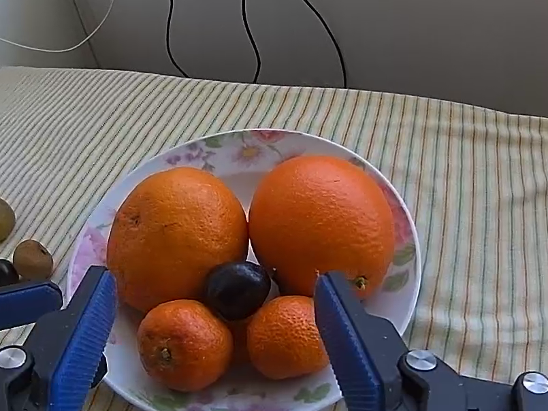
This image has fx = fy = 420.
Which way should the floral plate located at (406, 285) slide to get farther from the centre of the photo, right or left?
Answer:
Right.
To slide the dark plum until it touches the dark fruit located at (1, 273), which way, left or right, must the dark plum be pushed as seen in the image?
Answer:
Left.
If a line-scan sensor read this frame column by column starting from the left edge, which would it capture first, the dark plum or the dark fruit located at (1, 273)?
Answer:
The dark fruit.
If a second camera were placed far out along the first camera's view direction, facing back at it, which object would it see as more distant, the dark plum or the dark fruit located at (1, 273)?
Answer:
The dark plum.
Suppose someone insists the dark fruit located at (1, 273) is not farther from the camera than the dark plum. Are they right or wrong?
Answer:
Wrong.
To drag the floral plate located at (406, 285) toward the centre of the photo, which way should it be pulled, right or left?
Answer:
Left.
